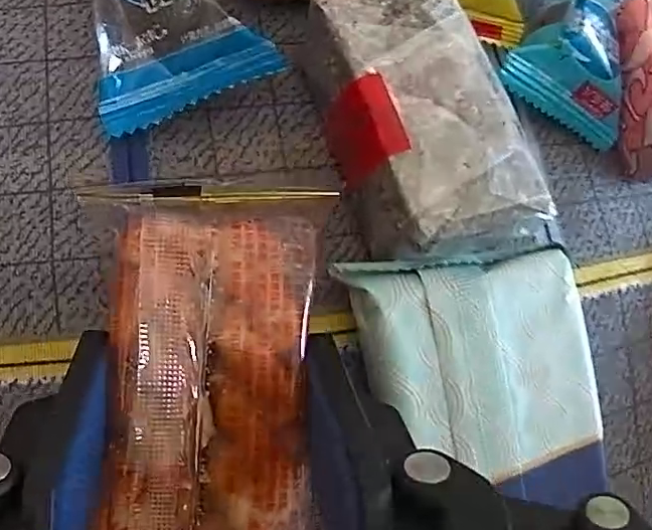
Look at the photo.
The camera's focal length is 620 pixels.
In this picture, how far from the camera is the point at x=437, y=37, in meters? 0.130 m or so.
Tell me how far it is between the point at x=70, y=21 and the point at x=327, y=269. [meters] They're about 0.089 m apart.
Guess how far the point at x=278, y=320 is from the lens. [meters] Around 0.109 m.
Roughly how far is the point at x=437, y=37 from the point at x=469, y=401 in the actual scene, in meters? Looks like 0.079 m.
